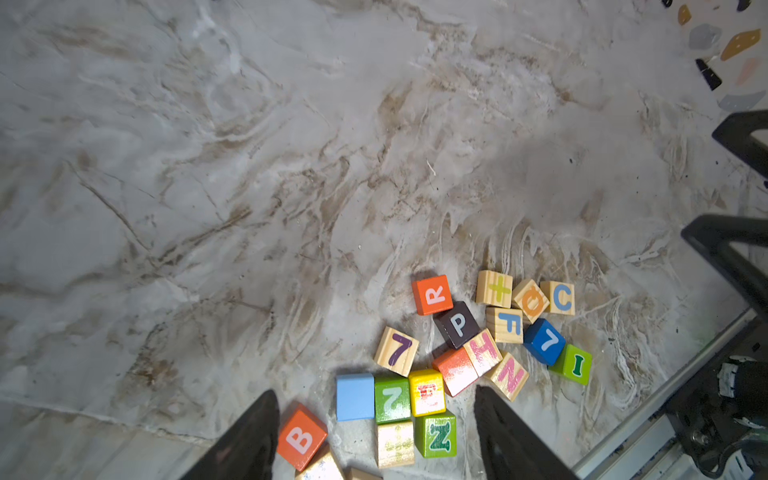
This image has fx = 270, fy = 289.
I need to line up with the blk. How far sideways? Answer: Right: 2.6 in.
How much approach distance remains between the fingertips and the blk? Answer: About 4.1 in.
